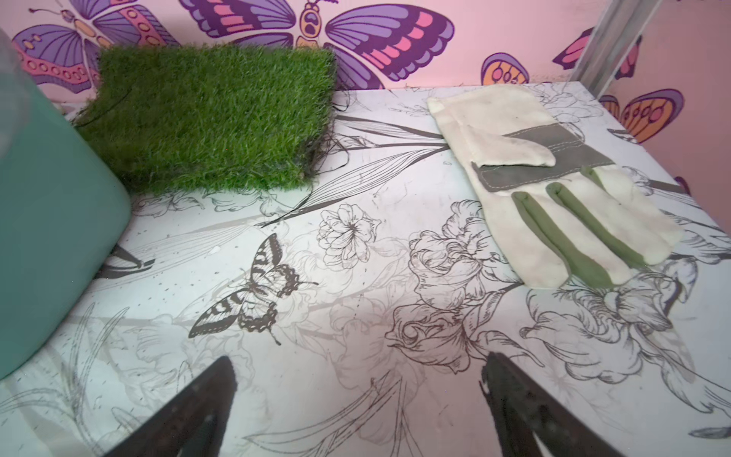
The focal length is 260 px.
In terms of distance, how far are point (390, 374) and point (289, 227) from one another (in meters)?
0.138

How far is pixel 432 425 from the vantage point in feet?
0.461

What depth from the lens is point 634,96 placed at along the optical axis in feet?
1.041

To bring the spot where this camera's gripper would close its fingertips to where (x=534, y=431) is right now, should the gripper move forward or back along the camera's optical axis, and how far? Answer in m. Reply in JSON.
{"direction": "back", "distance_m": 0.025}

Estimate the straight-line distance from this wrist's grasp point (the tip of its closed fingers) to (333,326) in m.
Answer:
0.084

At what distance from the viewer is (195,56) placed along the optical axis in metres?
0.352

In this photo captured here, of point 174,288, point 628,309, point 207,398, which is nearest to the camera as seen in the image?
point 207,398

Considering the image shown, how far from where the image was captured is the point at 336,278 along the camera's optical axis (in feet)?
0.648

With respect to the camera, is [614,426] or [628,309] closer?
[614,426]

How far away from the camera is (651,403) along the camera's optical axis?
0.140 meters

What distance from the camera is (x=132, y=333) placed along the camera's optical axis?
18.2cm

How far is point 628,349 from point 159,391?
28.9cm

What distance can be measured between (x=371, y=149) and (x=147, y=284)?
0.237 meters

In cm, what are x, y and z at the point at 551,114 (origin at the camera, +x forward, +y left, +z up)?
(29.3, -21.9, 11.7)

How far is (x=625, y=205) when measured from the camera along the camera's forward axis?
0.209 m

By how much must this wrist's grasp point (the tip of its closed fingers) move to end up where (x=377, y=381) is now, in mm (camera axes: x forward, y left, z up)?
(60, -10, -38)

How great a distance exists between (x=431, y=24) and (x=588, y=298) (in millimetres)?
350

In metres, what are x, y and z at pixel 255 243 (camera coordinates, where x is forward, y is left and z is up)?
(0.223, 0.090, -0.016)

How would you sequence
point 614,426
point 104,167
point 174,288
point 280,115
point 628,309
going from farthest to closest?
1. point 280,115
2. point 104,167
3. point 174,288
4. point 628,309
5. point 614,426

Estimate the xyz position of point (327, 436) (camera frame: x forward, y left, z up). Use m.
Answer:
(0.141, 0.017, -0.109)

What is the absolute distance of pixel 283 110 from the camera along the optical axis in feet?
0.954

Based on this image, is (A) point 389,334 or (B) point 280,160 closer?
(A) point 389,334

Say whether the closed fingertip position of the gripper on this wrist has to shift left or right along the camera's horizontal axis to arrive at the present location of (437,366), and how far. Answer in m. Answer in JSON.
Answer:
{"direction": "right", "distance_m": 0.047}

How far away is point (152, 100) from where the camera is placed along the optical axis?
0.327m

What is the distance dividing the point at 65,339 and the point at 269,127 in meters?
0.227

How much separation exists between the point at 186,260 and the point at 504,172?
0.957 feet

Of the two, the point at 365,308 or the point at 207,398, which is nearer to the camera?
the point at 207,398
